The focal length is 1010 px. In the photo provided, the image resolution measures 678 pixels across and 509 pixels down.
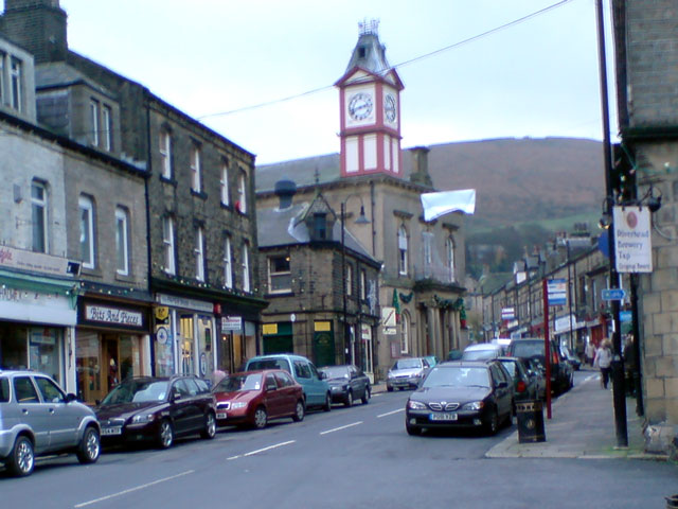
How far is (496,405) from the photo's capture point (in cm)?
2120

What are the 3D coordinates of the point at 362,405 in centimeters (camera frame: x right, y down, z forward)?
(84, 533, 3575)

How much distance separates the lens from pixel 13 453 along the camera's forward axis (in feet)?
51.0

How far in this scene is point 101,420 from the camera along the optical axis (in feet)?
66.1

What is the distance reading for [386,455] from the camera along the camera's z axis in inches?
683

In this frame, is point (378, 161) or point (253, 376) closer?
point (253, 376)

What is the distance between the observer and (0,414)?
50.5 feet

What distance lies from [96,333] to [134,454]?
10140 mm

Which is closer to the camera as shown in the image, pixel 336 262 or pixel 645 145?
pixel 645 145

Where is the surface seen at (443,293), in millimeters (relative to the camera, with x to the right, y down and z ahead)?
(7539, 2793, 73188)

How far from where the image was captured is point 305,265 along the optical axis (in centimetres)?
5131

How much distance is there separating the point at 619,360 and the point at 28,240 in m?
15.7

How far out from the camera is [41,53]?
3256 centimetres

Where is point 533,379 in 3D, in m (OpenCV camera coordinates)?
(5.52, 3.53, 28.77)

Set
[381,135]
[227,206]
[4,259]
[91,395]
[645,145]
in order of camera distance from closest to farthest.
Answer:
[645,145]
[4,259]
[91,395]
[227,206]
[381,135]

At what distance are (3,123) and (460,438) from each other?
44.7 feet

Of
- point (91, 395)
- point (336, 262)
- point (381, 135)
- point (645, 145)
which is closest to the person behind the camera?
point (645, 145)

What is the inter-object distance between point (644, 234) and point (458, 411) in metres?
6.20

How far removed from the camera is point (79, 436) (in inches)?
700

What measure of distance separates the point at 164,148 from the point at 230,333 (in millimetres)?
8447

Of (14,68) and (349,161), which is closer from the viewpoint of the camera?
(14,68)

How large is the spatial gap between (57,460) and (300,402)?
9.77 m

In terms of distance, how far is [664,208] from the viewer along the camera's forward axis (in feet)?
52.7
